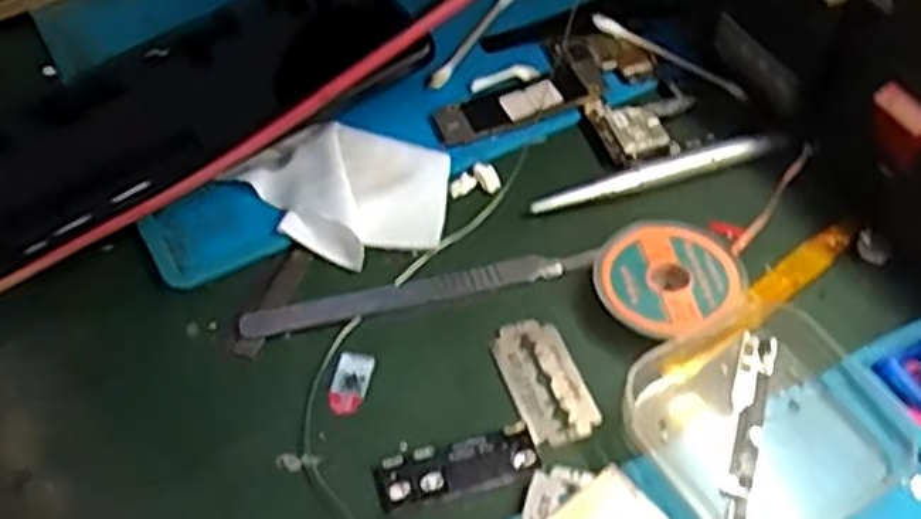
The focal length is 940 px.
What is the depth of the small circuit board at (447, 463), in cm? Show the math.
Edges: (376, 489), (535, 448)
Real span across the line of sight ≈ 4.6 cm
Span in the image = √((535 − 376)² + (489 − 448)²) = 164 px
Distance from the camera = focal length × real span / span in the image = 940 × 4.6 / 164 = 26.4 cm
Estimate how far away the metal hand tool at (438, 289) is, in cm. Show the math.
Edges: (239, 328), (598, 254)
Real span across the line of sight ≈ 11.7 cm
Span in the image = √((598 − 239)² + (328 − 254)²) = 367 px
Distance from the camera = focal length × real span / span in the image = 940 × 11.7 / 367 = 30.0 cm
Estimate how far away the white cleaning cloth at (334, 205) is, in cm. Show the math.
Edges: (218, 176), (440, 238)
Real span across the line of sight ≈ 8.0 cm
Span in the image = √((440 − 218)² + (238 − 176)²) = 230 px
Distance from the camera = focal length × real span / span in the image = 940 × 8.0 / 230 = 32.7 cm
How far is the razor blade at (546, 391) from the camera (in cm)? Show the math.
Edges: (515, 322), (575, 442)
Real span across the line of sight ≈ 4.0 cm
Span in the image = √((575 − 515)² + (442 − 322)²) = 134 px
Distance from the camera = focal length × real span / span in the image = 940 × 4.0 / 134 = 28.1 cm
